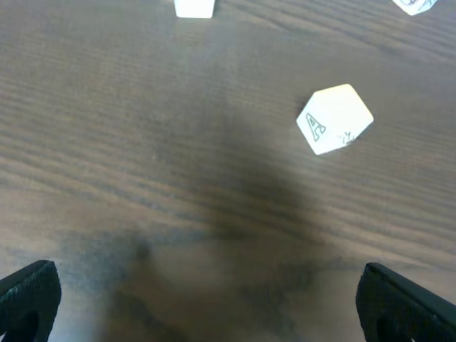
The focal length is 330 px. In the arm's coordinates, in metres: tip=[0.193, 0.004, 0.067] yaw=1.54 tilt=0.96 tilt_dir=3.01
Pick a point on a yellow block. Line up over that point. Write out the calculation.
Yellow block: at (334, 118)
Spot straight below the gripper: (181, 305)
Gap right in the image: about 0.086 m
Gap up in the image: about 0.103 m
Image right, in the arm's axes = (cos(yaw), sin(yaw)) = (cos(1.54), sin(1.54)) = (0.031, 1.000)
Image up, in the arm's axes = (-sin(yaw), cos(yaw)) = (-1.000, 0.031)
Move = gap right * image right + gap up * image up = 0.086 * (0.031, 1.000) + 0.103 * (-1.000, 0.031) = (-0.100, 0.089) m
Target = tip + move = (0.193, 0.004) + (-0.100, 0.089) = (0.093, 0.093) m
Length of the move = sqrt((-0.100)^2 + 0.089^2) = 0.134 m
Lined up before moving (within 0.02 m)? 0.134 >= 0.02, so no
